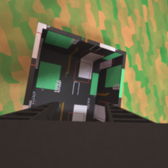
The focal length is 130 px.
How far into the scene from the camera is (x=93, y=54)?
0.214 metres

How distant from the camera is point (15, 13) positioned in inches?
8.41

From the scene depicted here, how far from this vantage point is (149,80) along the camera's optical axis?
30.9 cm

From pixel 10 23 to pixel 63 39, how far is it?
0.318 ft

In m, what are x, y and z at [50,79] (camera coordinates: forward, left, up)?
(0.225, 0.053, 0.008)

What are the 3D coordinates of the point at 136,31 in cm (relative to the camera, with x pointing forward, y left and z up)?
(29.9, -12.2, 12.3)

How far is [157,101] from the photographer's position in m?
0.316

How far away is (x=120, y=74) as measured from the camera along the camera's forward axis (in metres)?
0.189

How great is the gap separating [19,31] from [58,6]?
0.258 feet

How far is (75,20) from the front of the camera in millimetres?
247

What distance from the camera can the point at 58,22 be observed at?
0.236m

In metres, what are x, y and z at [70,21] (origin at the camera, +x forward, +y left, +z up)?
(0.244, 0.023, 0.113)

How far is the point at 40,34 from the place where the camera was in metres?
0.151

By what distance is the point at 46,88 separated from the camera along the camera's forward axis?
222 mm
